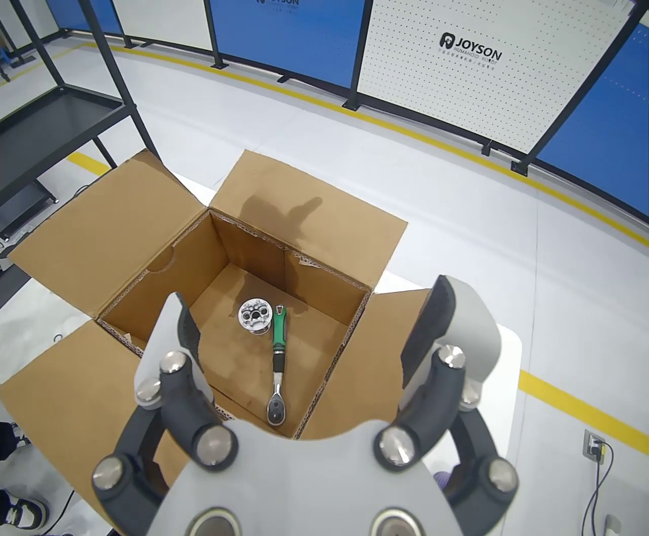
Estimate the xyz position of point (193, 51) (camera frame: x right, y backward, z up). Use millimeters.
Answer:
(-1242, -2337, 2226)

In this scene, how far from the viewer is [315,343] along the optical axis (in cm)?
45.7

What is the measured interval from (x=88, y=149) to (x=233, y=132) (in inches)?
37.80

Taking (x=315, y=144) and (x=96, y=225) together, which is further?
(x=315, y=144)

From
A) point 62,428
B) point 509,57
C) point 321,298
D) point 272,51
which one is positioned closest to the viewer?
point 62,428

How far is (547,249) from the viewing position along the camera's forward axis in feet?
4.72

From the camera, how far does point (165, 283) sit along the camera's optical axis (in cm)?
39.8

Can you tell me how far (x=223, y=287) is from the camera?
505 millimetres

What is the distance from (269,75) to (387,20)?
1.21 metres

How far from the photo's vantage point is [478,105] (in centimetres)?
165.7

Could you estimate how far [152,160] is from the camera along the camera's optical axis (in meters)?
0.36

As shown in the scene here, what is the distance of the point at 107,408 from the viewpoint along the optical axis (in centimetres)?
24.4

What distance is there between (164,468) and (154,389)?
227 millimetres

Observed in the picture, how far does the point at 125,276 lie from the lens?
333mm

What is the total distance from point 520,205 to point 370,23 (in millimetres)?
1644

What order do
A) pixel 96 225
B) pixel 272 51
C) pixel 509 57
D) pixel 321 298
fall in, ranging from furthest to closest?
1. pixel 272 51
2. pixel 509 57
3. pixel 321 298
4. pixel 96 225

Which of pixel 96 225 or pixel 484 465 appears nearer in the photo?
pixel 484 465

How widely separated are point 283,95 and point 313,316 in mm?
2284

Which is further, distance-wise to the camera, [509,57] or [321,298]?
[509,57]

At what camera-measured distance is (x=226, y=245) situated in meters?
0.49

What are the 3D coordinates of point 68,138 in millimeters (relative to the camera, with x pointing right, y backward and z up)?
(-610, -560, 324)

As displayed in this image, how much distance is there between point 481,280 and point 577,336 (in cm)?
55.7

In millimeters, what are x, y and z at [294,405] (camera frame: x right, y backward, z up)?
(-35, -404, -224)
